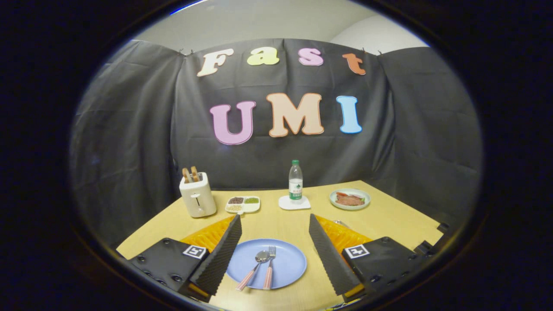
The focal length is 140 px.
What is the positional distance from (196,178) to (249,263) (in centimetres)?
44.9

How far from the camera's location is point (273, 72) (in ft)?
2.446

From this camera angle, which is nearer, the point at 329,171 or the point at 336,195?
the point at 336,195

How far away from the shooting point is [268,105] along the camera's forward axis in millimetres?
796

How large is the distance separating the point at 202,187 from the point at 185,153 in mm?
508

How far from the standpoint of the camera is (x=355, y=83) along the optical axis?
767 mm

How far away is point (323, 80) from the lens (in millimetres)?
766

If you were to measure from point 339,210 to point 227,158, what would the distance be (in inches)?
28.33

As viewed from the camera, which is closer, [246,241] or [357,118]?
[246,241]

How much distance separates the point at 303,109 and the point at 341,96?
30.9 cm

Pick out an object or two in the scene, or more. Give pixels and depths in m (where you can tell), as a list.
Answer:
- white toaster (198, 196): 0.479 m
- small divided dish (243, 204): 0.598 m
- spoon (261, 257): 0.291 m
- blue plate (290, 264): 0.263 m
- orange mat (206, 236)
- water bottle (295, 181)

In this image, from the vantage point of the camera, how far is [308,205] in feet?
1.903

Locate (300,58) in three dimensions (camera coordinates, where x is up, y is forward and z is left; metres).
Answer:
(0.830, 0.723, -0.150)

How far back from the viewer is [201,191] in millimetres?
486

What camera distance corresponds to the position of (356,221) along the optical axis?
16.43 inches

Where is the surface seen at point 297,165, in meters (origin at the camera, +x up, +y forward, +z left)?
(-0.022, 0.610, -0.080)

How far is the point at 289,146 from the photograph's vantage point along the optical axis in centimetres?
85.5
